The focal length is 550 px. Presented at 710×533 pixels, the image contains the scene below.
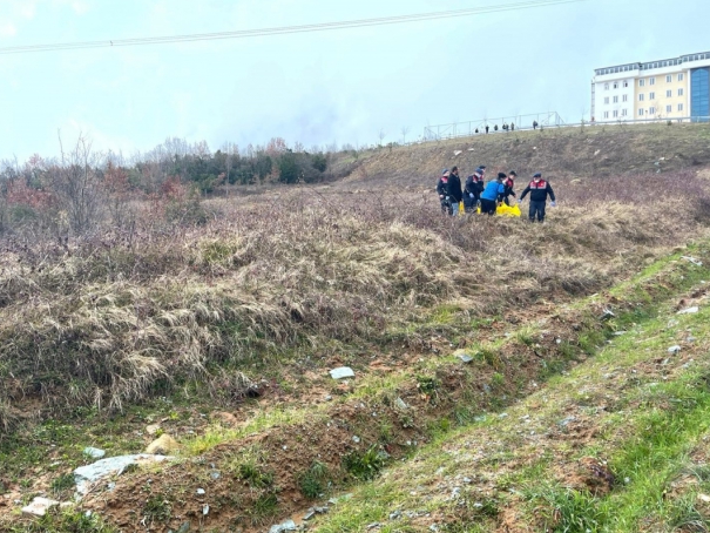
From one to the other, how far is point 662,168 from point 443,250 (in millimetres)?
27917

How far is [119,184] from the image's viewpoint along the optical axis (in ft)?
56.7

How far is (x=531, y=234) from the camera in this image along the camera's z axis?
508 inches

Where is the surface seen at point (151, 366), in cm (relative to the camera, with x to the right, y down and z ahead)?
(-213, 105, 580)

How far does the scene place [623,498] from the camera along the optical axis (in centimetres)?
349

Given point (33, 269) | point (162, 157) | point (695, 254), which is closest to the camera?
point (33, 269)

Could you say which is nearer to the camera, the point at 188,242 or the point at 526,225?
the point at 188,242

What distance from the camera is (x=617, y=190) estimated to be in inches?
774

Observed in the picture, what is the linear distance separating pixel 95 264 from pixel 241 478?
469cm

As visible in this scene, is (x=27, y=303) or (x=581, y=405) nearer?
(x=581, y=405)

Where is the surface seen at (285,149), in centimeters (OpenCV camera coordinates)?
(-611, -1031, 4873)

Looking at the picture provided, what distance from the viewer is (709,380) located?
198 inches

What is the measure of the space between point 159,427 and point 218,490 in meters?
1.32

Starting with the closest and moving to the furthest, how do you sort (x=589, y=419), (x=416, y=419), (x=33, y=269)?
(x=589, y=419), (x=416, y=419), (x=33, y=269)

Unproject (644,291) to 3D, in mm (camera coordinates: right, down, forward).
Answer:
(4932, 429, 9439)

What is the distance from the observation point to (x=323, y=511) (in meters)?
4.31

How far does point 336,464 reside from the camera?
4.75 metres

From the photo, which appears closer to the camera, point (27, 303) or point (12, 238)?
point (27, 303)

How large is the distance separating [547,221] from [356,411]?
10.3 m

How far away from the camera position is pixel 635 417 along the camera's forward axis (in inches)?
176

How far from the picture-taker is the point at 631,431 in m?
4.26

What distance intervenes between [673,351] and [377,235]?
18.8 feet

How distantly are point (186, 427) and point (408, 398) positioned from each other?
2216mm
